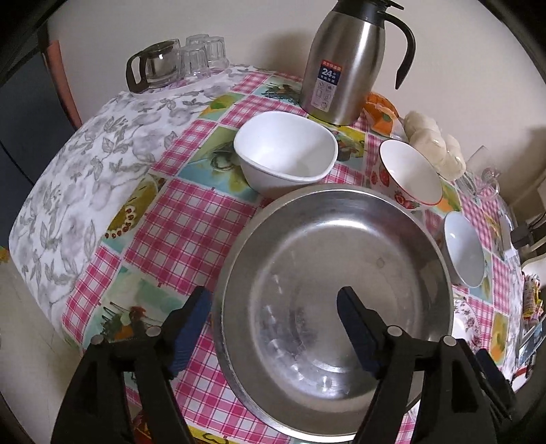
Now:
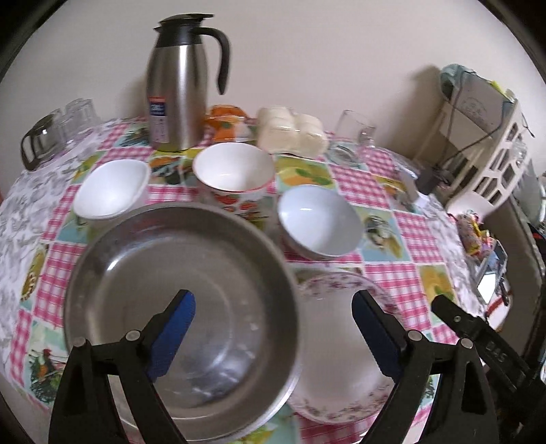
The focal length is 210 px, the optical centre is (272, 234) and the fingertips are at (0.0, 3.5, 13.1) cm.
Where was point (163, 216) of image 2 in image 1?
[358, 201]
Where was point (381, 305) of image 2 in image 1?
[472, 336]
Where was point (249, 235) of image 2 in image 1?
[432, 251]
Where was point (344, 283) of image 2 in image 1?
[459, 309]
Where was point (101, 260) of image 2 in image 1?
[279, 225]
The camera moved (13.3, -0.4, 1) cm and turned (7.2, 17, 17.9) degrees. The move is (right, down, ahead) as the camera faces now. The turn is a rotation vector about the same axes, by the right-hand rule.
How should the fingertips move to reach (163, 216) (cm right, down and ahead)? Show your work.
In image 1: (358, 201)
Lens distortion: too large to triangulate
Depth ≈ 20.1 cm
Right of the camera ≈ -11.6 cm
Down from the camera ≈ -1.9 cm
From the fingertips = (right, down, depth) − fingertips = (-11.6, -1.9, 20.1) − (0.0, 3.5, 13.1) = (-11.6, -5.4, 7.0) cm
Is that point where the fingertips would close? no
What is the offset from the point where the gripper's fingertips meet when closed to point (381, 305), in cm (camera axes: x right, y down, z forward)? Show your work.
In image 1: (472, 336)
Lens distortion: too large to triangulate
Depth ≈ 23.5 cm
Right of the camera ≈ 14.3 cm
Down from the camera ≈ 9.2 cm
From the fingertips = (right, down, depth) − fingertips = (14.3, 9.2, 23.5) − (0.0, 3.5, 13.1) = (14.3, 5.7, 10.4) cm
Is that point where the fingertips would close? no
